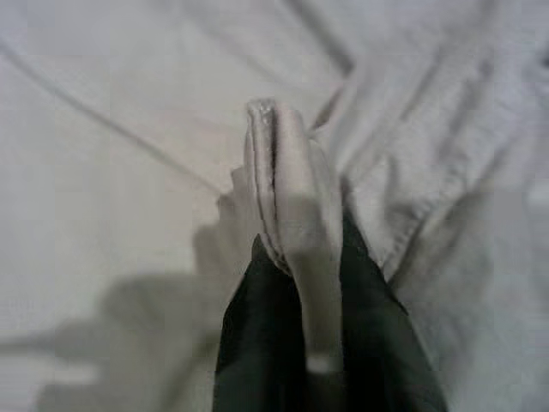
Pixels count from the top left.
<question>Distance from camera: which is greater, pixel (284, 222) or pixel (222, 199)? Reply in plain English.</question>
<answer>The more distant is pixel (222, 199).</answer>
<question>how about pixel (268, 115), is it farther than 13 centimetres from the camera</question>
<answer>No.</answer>
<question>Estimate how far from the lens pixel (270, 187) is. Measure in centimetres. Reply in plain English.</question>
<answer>6.3 centimetres or so.</answer>
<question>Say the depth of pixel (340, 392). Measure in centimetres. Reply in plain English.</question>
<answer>The camera is 5.7 centimetres from pixel (340, 392).</answer>
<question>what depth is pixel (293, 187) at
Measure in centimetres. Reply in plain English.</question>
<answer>I'd estimate 6.2 centimetres.</answer>
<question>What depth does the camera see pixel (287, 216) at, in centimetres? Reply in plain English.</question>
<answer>Close to 6.3 centimetres.</answer>
